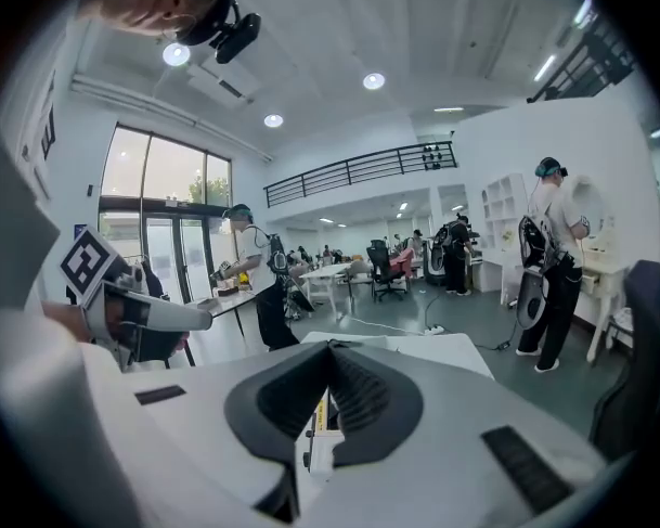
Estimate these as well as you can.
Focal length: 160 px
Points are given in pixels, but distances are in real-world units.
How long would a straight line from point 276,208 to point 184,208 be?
2.78 m

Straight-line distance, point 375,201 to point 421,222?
1.61 m

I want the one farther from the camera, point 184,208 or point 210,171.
point 210,171

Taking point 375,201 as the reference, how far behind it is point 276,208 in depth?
0.91 m

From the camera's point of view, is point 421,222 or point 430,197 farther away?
point 421,222

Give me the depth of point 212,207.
3.74 m

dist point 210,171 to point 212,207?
1.12 m

